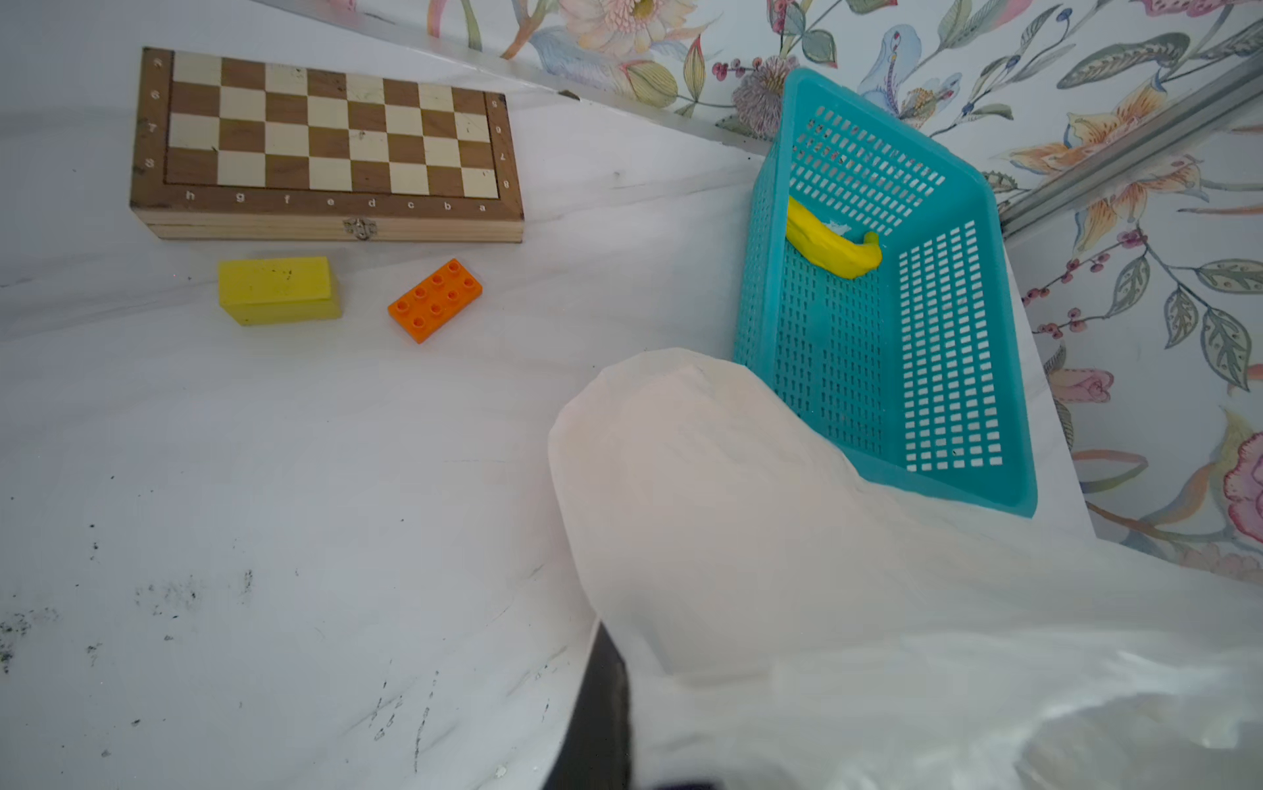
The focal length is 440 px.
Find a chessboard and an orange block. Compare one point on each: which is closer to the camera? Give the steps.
Chessboard: at (270, 146), depth ≈ 30.6 cm
Orange block: at (449, 289), depth ≈ 34.1 cm
Comparison: 30.6 < 34.1
Closer to the camera: chessboard
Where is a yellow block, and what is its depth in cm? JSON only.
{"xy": [283, 289], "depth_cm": 28.4}
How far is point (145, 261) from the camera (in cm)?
28.8
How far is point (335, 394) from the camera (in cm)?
30.4
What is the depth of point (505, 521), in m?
0.316
